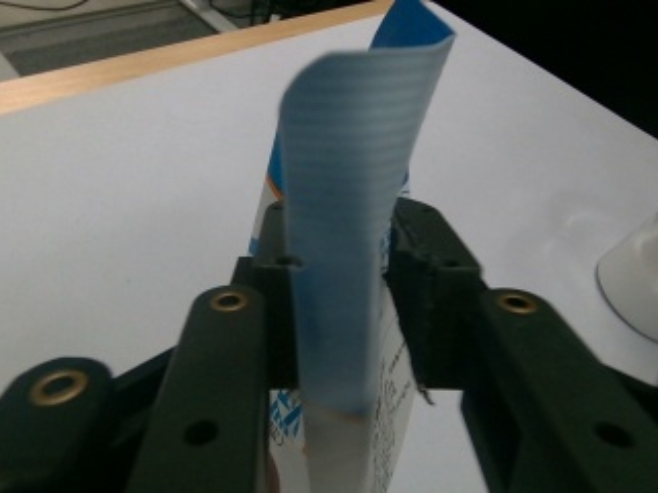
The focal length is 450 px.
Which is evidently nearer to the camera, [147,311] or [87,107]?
[147,311]

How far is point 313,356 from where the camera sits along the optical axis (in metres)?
0.089

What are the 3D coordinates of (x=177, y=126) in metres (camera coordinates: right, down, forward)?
(-0.108, -0.086, 0.317)

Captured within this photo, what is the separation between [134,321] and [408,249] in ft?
0.573

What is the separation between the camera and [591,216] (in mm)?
371

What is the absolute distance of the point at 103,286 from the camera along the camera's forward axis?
0.227m

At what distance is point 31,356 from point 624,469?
0.225m

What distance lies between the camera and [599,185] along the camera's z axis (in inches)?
15.89

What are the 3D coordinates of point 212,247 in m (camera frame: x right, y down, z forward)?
(-0.068, 0.001, 0.259)

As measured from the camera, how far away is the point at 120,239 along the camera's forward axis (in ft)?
0.808

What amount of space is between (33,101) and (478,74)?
416mm

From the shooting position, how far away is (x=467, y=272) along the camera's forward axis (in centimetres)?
8.2

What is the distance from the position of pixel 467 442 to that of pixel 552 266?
15.8 centimetres

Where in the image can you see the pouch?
(346, 432)

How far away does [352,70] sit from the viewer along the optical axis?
0.254 feet

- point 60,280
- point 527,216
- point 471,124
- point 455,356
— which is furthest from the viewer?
point 471,124

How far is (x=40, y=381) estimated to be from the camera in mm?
60

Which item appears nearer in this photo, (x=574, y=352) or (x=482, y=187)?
(x=574, y=352)
